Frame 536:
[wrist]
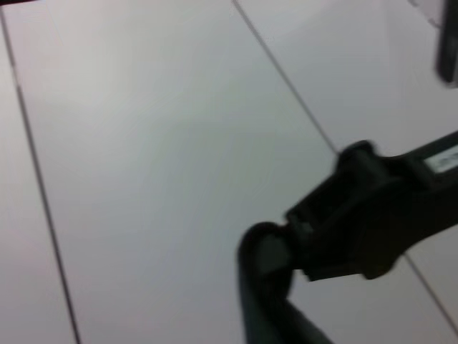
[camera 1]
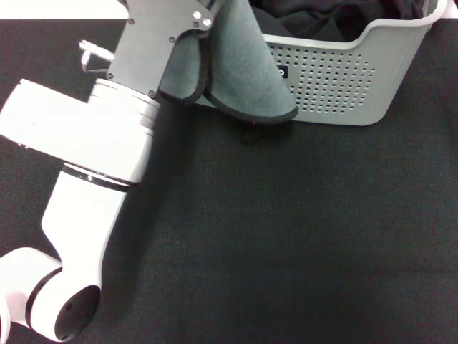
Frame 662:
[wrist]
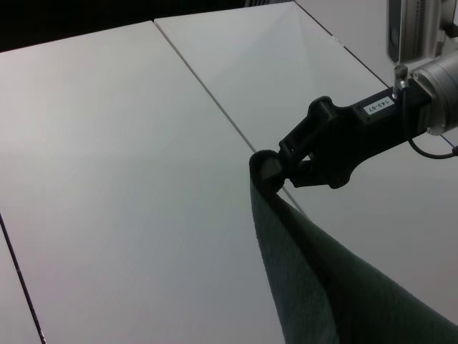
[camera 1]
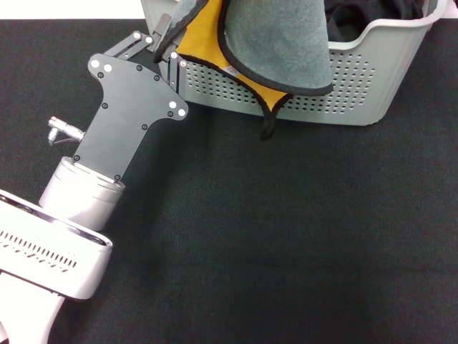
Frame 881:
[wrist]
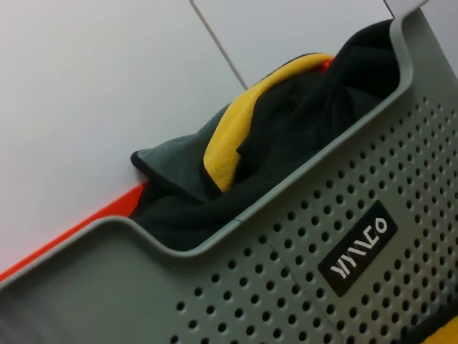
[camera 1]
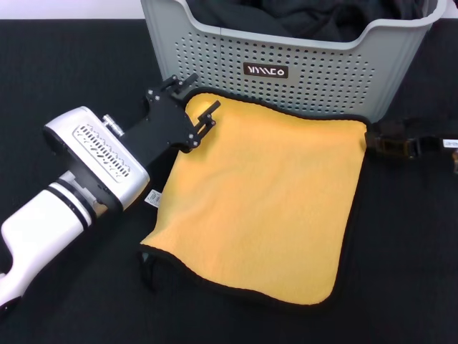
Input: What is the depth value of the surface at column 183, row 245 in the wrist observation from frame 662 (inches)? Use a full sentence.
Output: The surface at column 183, row 245 in the wrist observation from frame 662 sits 22.7 inches from the camera.
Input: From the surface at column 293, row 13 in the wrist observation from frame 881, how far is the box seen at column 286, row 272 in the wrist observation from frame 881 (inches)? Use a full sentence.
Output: Measured in 3D, the distance from the surface at column 293, row 13 in the wrist observation from frame 881 to the box seen at column 286, row 272 in the wrist observation from frame 881 is 18.0 inches.
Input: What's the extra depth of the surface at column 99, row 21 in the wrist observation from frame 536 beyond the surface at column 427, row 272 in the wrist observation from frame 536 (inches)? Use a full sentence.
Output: The distance from the camera to the surface at column 99, row 21 in the wrist observation from frame 536 exceeds that to the surface at column 427, row 272 in the wrist observation from frame 536 by 7.2 inches.
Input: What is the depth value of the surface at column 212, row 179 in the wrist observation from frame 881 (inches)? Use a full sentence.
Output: In camera coordinates, the surface at column 212, row 179 in the wrist observation from frame 881 has a depth of 14.4 inches.
